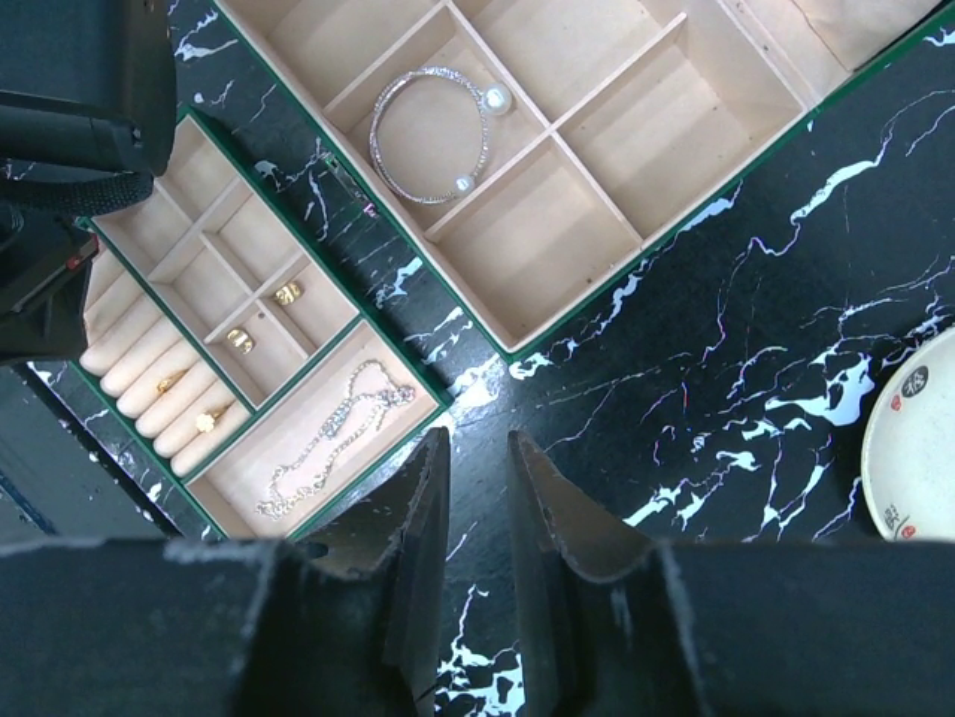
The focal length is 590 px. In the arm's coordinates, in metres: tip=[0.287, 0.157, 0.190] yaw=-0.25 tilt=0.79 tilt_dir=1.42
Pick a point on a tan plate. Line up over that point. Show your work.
Tan plate: at (910, 432)
Spot straight below the gripper: (513, 373)
Offset right in the image ≈ 0.211 m
Offset up in the image ≈ -0.029 m
Image right, in the arm's axes = (cos(yaw), sin(yaw)) = (cos(-0.25), sin(-0.25)) = (0.969, -0.247)
Image up, in the arm's axes = (-sin(yaw), cos(yaw)) = (0.247, 0.969)
Move = offset right * image right + offset up * image up = 0.211 * (0.969, -0.247) + (-0.029) * (0.247, 0.969) = (0.197, -0.080) m
New position = tip + move = (0.287, 0.157) + (0.197, -0.080) = (0.484, 0.077) m
Length of the move = sqrt(0.197^2 + (-0.080)^2) = 0.213 m
Lined up before moving (within 0.02 m)? 0.213 >= 0.02, so no
